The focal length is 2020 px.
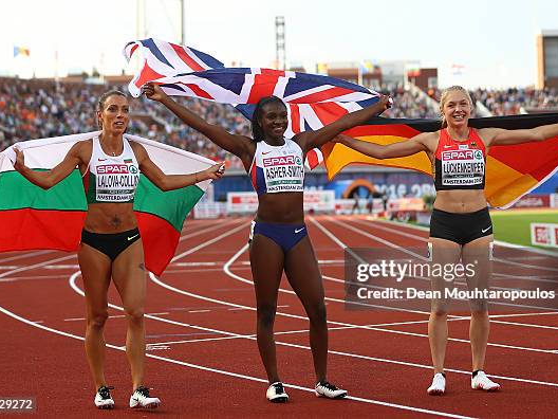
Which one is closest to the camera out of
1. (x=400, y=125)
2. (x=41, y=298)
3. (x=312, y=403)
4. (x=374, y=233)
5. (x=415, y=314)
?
(x=312, y=403)

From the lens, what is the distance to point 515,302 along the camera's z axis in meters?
24.6

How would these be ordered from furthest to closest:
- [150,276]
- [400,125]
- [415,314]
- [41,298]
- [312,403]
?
[150,276], [41,298], [415,314], [400,125], [312,403]

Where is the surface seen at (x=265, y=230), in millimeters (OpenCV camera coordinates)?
(-89, 139, 13625)

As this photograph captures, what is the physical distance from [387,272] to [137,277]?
12563mm

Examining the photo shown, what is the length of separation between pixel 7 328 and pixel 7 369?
19.8 feet

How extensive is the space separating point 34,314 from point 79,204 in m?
9.68

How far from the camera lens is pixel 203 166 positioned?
52.0 ft

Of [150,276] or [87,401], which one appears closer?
[87,401]

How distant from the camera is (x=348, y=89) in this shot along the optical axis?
15811mm

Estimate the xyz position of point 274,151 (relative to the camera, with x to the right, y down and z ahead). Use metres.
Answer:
(-0.03, -0.39, 13.70)

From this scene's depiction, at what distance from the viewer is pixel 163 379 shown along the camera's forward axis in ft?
50.3

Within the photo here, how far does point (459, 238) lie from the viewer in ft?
46.1

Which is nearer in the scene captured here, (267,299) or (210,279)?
(267,299)

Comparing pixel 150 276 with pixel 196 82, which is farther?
pixel 150 276

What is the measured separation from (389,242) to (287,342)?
34.1m

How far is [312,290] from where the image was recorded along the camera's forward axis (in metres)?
13.5

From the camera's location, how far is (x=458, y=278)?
15.6 meters

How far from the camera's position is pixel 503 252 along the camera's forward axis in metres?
39.9

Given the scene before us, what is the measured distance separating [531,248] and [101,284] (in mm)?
28797

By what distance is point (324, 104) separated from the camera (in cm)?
1683

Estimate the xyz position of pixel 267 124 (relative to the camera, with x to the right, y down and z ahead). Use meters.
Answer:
(-0.08, -0.58, 13.70)

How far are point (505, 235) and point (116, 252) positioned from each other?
41985 millimetres
